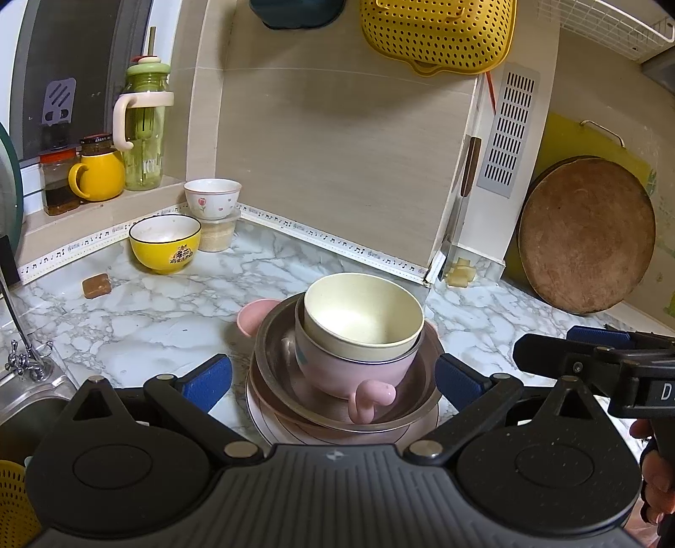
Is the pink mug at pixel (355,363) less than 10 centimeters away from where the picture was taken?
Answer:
Nope.
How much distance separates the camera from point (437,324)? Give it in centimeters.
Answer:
50.7
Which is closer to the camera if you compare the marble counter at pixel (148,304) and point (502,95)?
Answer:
marble counter at pixel (148,304)
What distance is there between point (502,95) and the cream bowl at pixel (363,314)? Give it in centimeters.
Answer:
56.4
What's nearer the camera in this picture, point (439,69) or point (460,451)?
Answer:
point (460,451)
